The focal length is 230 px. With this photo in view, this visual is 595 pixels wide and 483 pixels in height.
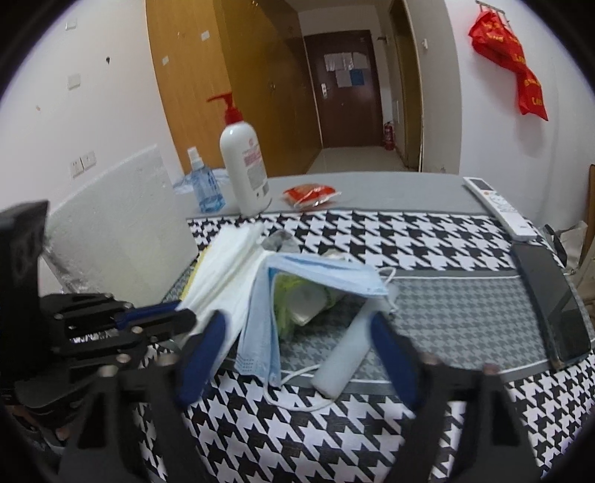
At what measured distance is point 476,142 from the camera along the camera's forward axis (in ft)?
2.647

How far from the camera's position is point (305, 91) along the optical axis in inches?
102.29

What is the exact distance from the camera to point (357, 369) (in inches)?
5.67

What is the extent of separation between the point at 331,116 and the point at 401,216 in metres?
3.609

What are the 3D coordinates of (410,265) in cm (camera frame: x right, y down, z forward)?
(11.5, 1.3, 21.2)

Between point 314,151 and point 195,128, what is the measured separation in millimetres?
2026

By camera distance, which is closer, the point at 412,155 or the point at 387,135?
the point at 412,155

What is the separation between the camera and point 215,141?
132.1 centimetres

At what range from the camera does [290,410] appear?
0.128 m

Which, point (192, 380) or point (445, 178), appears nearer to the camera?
point (192, 380)

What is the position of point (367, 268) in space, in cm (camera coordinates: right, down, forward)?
(5.6, 1.3, 17.6)

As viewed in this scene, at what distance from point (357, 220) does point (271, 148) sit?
5.338 feet

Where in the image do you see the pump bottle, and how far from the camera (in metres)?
(245, 167), 0.307 metres

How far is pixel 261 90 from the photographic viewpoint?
55.88 inches

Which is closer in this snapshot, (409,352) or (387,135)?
(409,352)

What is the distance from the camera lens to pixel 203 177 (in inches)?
14.65

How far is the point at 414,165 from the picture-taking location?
7.588 ft

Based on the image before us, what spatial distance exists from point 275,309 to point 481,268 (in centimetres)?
21.4
